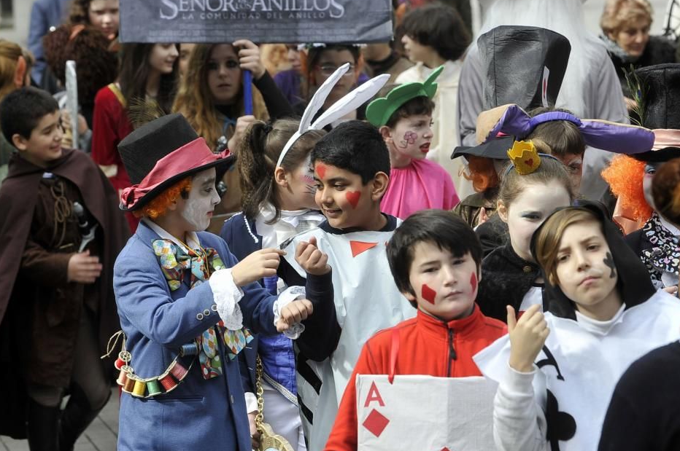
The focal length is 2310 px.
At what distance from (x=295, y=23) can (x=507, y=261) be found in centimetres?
455

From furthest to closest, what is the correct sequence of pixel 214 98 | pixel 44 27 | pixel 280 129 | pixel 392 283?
pixel 44 27, pixel 214 98, pixel 280 129, pixel 392 283

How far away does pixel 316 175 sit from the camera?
8.37 m

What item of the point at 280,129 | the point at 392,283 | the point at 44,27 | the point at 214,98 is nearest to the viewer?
the point at 392,283

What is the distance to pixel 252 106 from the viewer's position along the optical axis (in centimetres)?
1296

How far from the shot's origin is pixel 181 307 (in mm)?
7687

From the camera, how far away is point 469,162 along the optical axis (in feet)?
30.1

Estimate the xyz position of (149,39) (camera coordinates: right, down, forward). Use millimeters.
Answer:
(-972, -948, 11791)

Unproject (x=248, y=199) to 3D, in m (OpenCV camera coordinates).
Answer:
(-0.41, -0.11, 10.29)

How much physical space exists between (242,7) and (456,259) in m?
5.23

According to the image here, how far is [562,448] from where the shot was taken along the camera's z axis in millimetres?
6198

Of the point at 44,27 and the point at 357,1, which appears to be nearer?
the point at 357,1

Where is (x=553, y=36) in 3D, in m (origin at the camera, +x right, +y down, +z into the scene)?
(0.90, -0.80, 9.71)

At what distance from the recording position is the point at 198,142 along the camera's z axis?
860 centimetres

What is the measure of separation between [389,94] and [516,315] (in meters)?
3.90

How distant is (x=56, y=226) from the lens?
12280 mm

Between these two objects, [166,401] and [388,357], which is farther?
[166,401]

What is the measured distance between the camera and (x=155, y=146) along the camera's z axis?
336 inches

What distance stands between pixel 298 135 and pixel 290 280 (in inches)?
30.2

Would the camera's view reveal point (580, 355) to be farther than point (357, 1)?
No

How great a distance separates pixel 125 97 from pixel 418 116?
145 inches

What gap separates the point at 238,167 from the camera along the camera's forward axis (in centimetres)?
1078

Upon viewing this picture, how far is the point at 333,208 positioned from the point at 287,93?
285 inches
